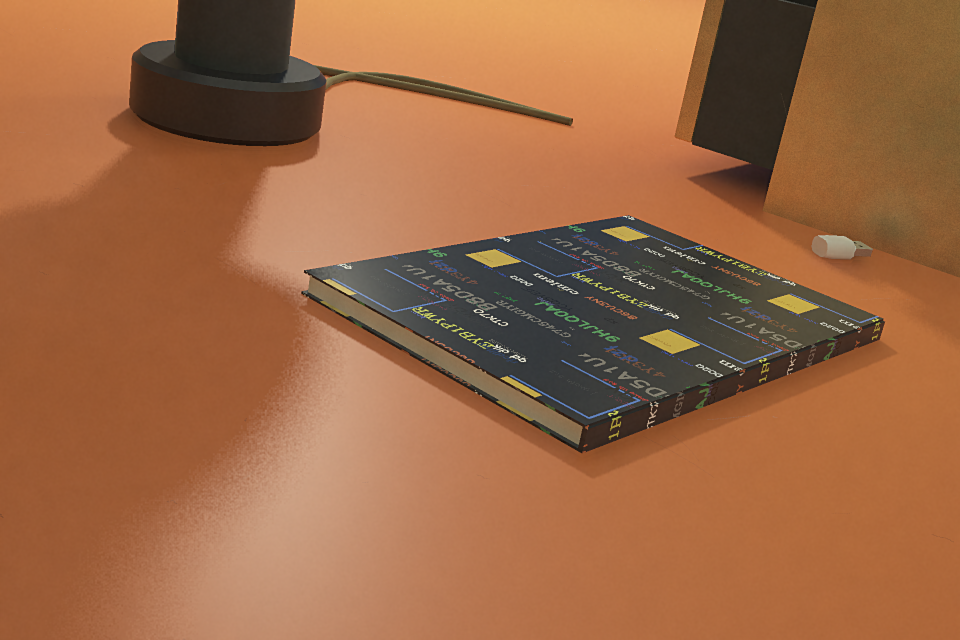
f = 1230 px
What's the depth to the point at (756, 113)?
About 74.2 cm from the camera.
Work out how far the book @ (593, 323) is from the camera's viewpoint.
47.7 cm.
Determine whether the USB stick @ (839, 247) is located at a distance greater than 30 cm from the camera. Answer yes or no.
yes
